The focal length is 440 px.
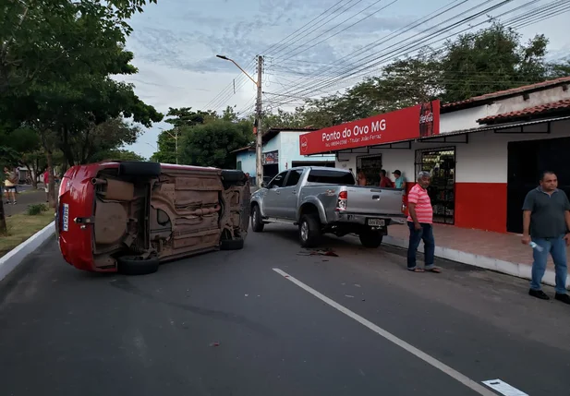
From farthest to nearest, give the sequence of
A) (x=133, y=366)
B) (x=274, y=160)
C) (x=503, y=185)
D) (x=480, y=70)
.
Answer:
1. (x=274, y=160)
2. (x=480, y=70)
3. (x=503, y=185)
4. (x=133, y=366)

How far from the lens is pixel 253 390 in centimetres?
332

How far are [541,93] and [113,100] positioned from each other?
15314mm

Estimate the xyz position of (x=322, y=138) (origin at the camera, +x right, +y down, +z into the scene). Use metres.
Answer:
(1.61, -2.51, 18.88)

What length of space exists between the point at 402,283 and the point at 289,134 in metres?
26.1

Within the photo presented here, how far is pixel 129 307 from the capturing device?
5.35m

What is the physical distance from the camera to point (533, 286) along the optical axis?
6.18 metres

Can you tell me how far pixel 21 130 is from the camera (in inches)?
580

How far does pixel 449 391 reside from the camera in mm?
3344

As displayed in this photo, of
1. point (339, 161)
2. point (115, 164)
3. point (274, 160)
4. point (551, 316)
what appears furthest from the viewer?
point (274, 160)

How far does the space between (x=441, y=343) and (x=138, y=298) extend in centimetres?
372

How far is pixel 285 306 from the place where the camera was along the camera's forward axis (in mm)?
5469

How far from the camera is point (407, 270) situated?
7785 millimetres

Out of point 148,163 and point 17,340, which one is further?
point 148,163

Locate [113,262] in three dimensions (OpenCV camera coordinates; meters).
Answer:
(-2.69, 1.01, 6.96)

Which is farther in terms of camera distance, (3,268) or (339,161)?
(339,161)

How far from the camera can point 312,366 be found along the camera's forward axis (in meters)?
3.72

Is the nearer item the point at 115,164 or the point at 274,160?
the point at 115,164

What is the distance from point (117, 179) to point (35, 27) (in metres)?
2.59

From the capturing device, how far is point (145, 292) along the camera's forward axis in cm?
607

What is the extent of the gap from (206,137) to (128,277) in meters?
35.4

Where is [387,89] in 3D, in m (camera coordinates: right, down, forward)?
(7.34, -7.80, 31.78)

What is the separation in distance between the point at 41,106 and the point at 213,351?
14.9 metres
